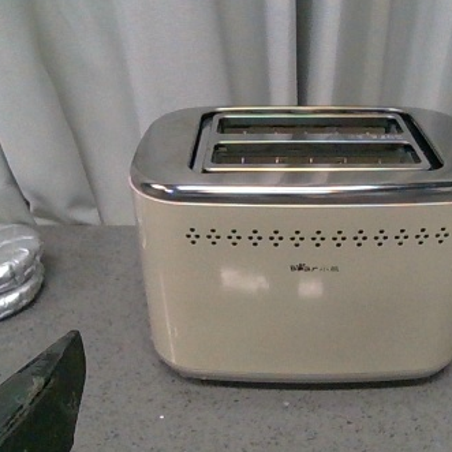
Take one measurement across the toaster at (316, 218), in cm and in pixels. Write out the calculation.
Physical size ~ 21.9 cm
Endpoints: (316, 108), (316, 381)
Size in pixels = 381 - 108 = 273 px
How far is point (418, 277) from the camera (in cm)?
36.7
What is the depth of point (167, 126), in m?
0.425
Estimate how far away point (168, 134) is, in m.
0.411
